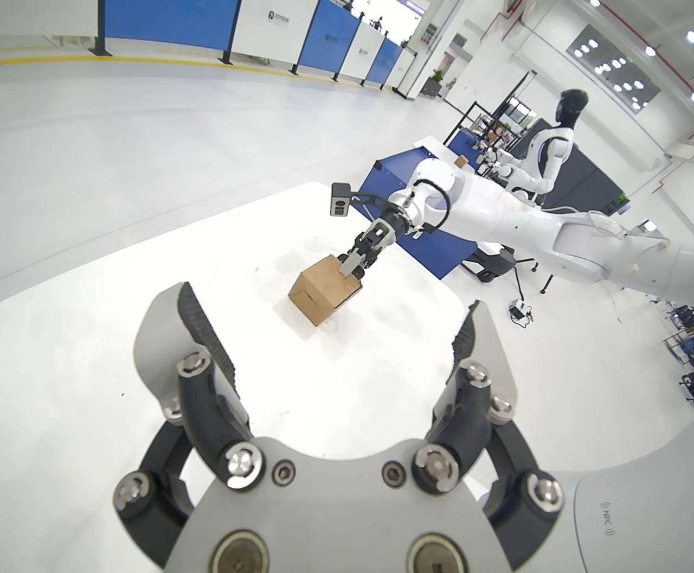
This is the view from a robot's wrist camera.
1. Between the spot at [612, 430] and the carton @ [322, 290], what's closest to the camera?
the carton @ [322, 290]
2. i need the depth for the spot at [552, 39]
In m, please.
4.60 metres
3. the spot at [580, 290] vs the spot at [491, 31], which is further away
the spot at [491, 31]
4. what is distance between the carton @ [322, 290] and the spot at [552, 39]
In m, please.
7.92 metres
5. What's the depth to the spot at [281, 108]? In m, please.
2.93 metres
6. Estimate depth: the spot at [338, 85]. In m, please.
4.88 metres
